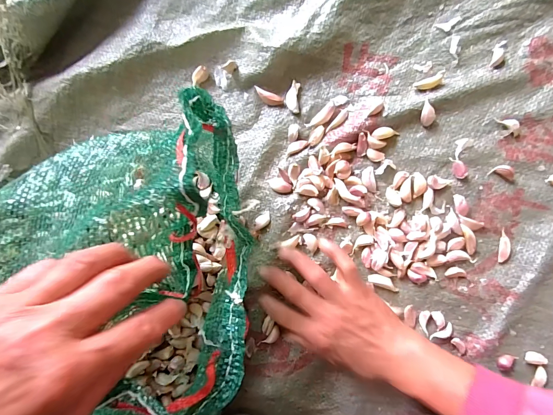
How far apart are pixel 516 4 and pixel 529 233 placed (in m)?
0.23

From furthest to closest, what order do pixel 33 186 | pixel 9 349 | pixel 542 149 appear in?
pixel 33 186, pixel 542 149, pixel 9 349

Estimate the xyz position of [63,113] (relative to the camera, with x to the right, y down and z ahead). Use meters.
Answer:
(-0.252, -0.112, 0.398)

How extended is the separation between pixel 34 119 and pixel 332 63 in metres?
0.36

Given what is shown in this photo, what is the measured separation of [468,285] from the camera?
325 mm

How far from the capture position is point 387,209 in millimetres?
339

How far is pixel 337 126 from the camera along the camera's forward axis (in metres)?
0.35

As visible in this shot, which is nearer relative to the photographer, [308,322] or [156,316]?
[156,316]

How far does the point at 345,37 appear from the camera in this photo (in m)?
0.33

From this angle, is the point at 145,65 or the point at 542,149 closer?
the point at 542,149

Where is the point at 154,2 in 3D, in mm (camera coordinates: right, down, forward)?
(-135, -229, 374)

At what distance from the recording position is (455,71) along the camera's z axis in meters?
0.33

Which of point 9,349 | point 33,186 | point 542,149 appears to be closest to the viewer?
point 9,349

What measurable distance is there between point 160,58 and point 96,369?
1.076ft

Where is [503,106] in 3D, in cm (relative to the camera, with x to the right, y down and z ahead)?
(23.3, -10.3, 31.7)

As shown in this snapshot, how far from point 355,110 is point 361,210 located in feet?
0.35

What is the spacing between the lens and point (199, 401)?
9.31 inches

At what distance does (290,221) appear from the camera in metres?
0.35

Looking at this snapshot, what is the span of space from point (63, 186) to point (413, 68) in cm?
39.0

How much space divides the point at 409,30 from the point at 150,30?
0.922 feet

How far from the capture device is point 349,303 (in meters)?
0.31

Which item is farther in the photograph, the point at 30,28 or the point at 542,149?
the point at 30,28

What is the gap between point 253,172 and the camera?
1.192 ft
